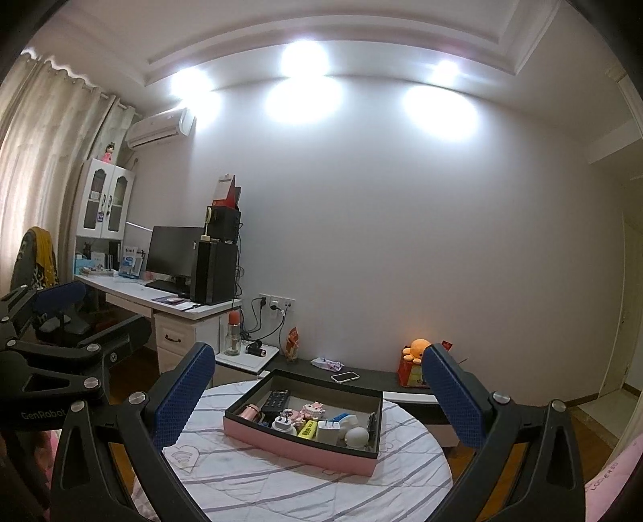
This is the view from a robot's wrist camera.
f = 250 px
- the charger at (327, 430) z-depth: 38 centimeters.
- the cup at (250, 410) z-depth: 41 centimeters.
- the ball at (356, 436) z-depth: 38 centimeters.
